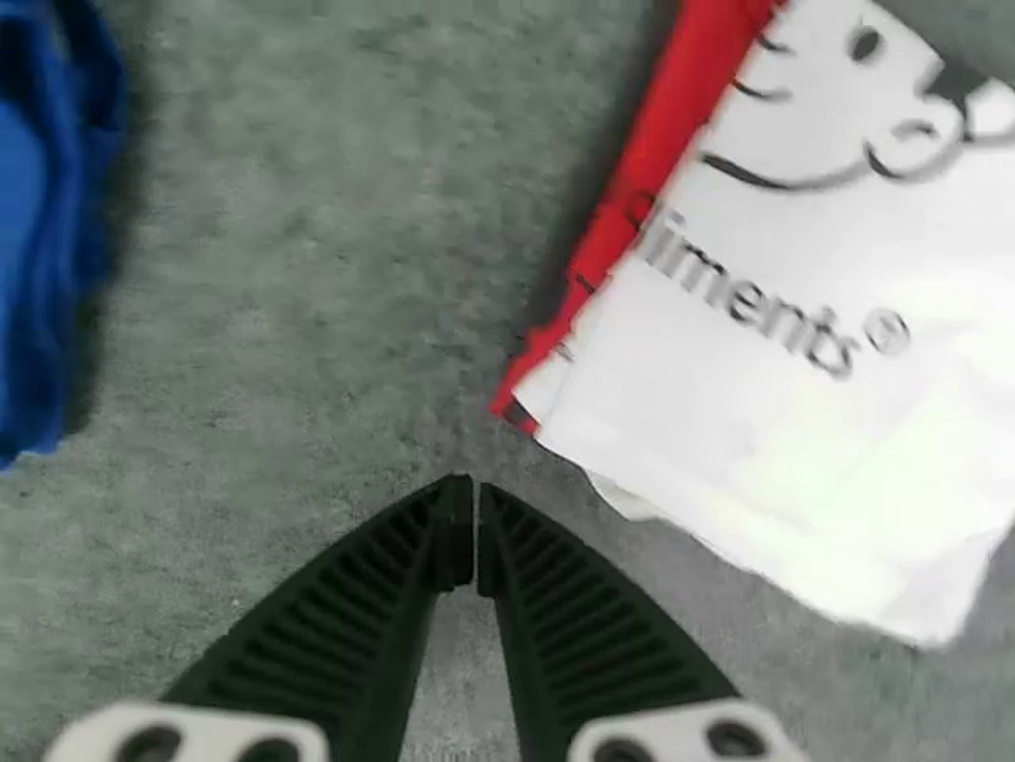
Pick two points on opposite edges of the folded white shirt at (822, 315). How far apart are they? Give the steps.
True span ≈ 15.8 cm
Edge pixels: (711, 548), (945, 62)
Span in pixels = √((945 − 711)² + (548 − 62)²) = 539 px
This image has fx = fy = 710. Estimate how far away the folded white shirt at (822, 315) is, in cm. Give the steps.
Distance from the camera = focal length × true span ÷ span in pixels = 710 × 15.8 ÷ 539 = 20.8 cm
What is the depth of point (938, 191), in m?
0.214
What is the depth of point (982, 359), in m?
0.218
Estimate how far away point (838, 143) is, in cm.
21.5
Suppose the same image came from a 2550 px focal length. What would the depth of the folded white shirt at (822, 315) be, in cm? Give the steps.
Distance from the camera = focal length × true span ÷ span in pixels = 2550 × 15.8 ÷ 539 = 74.7 cm
